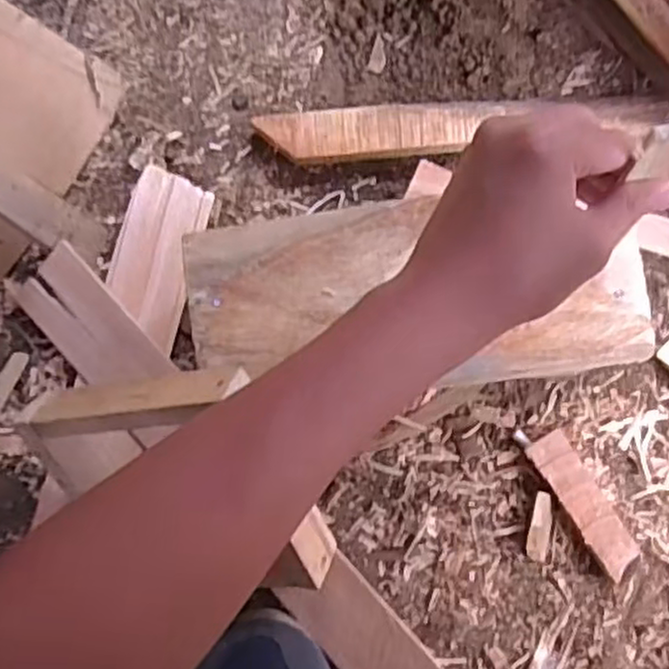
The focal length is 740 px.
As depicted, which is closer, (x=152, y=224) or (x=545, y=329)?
(x=545, y=329)

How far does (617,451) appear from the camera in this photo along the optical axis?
535 mm

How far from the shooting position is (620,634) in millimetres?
505

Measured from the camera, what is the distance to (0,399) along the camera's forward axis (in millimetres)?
550

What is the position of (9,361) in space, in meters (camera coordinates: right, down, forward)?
(-0.230, 0.020, 0.554)

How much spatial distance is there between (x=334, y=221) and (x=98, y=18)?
310 millimetres

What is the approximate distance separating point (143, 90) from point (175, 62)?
0.035 meters

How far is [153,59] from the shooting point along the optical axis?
23.98 inches

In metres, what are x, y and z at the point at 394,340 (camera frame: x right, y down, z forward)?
(0.025, 0.003, 0.296)

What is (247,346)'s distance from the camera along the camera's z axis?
430 millimetres

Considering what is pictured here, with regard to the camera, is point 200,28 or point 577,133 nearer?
point 577,133

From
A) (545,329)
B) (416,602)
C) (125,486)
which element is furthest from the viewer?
(416,602)

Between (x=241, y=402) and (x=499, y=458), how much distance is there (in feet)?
0.950

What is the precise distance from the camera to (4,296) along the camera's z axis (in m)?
0.558

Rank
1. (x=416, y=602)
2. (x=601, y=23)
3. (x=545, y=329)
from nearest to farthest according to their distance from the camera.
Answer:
(x=545, y=329) → (x=416, y=602) → (x=601, y=23)

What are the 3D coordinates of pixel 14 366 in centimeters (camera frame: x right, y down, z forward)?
(-22.6, 2.4, 55.3)

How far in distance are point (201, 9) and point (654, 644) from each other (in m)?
0.598

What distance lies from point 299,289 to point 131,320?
0.508 ft

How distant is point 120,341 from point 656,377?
1.302 ft

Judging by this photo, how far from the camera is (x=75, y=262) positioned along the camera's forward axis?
535mm

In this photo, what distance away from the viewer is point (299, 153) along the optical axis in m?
0.562

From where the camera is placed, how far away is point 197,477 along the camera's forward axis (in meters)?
0.281

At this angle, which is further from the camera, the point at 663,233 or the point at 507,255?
the point at 663,233
